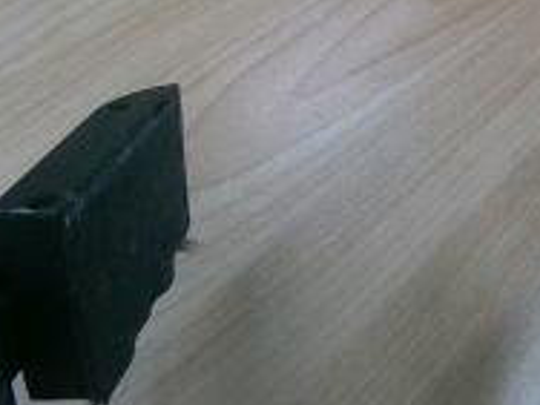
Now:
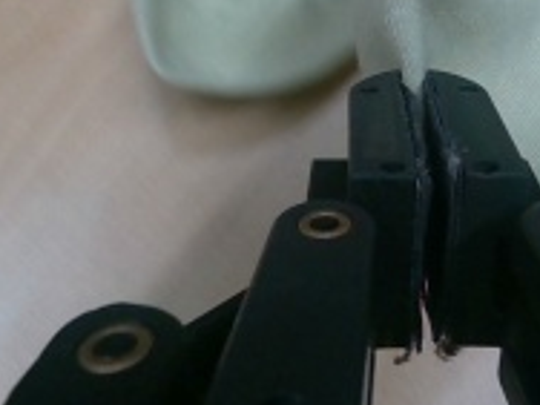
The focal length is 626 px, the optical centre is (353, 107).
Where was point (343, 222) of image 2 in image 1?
on the gripper
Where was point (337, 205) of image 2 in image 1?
on the gripper
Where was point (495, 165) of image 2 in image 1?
on the gripper
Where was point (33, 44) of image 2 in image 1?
out of view
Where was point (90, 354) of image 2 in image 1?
on the gripper
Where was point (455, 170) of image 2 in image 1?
on the gripper
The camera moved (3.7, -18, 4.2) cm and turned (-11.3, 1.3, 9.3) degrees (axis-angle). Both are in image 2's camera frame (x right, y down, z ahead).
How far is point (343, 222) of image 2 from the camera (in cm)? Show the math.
Match in image 1: it moves with the camera, so can't triangulate
Depth ~ 7.5 cm
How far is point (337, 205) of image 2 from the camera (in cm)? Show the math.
Match in image 1: it moves with the camera, so can't triangulate
Depth ~ 7.8 cm
